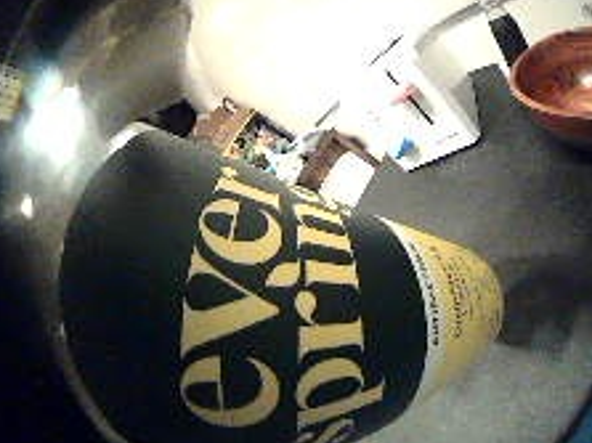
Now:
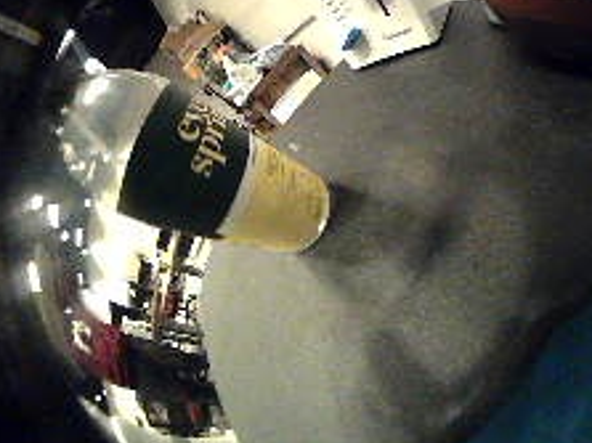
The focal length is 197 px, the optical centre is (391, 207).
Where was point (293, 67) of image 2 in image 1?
[331, 151]
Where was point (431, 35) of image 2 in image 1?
[473, 134]
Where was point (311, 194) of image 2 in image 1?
hidden
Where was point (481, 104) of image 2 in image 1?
[537, 215]
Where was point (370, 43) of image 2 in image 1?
[419, 149]
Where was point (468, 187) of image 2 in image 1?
[540, 294]
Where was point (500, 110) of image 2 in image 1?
[553, 219]
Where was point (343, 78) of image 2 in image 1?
[396, 176]
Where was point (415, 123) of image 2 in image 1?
[486, 237]
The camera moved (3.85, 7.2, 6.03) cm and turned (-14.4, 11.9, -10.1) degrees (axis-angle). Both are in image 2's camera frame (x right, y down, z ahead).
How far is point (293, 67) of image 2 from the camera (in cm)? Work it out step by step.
Match in image 1: (331, 151)
Lens distortion: too large to triangulate
Depth by eye ≈ 80.2 cm
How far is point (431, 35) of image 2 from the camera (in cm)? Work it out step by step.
Match in image 1: (473, 134)
Lens distortion: too large to triangulate
Depth by eye ≈ 21.7 cm
